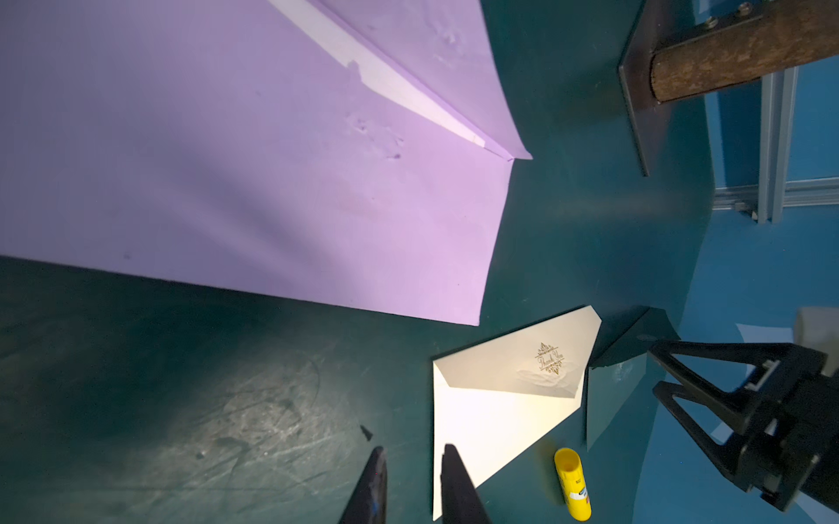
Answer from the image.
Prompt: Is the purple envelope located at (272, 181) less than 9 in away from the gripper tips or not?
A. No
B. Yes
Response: B

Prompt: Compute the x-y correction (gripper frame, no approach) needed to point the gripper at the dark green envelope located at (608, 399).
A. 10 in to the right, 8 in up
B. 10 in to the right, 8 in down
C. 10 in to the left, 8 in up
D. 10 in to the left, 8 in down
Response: B

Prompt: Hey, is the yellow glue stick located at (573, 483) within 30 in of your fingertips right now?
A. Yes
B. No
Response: A

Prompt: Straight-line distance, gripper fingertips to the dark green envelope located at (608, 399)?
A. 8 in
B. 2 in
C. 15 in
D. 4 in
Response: C

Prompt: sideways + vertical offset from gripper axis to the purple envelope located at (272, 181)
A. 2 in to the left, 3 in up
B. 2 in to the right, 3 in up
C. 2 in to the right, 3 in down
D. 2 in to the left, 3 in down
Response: A

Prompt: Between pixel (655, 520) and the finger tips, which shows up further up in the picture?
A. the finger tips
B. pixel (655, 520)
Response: A

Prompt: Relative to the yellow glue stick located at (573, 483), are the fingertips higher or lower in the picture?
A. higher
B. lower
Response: A

